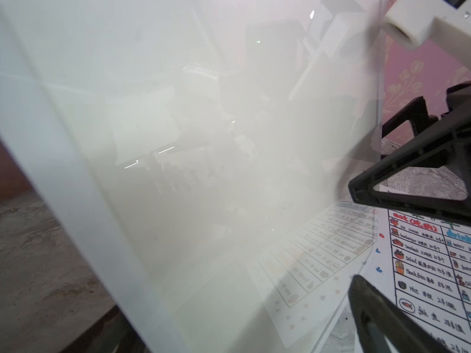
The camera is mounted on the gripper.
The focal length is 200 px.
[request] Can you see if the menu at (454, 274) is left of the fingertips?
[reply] Nope.
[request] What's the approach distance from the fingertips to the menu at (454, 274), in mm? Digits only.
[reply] 105
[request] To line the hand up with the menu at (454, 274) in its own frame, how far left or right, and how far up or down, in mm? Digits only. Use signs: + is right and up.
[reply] 252, -129
